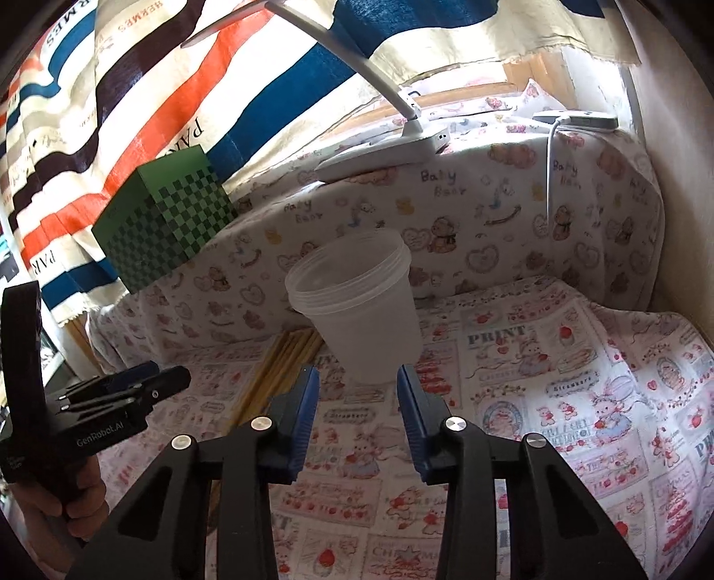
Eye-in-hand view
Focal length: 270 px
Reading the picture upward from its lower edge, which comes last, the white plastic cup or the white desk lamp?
the white desk lamp
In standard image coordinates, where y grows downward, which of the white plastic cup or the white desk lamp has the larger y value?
the white plastic cup
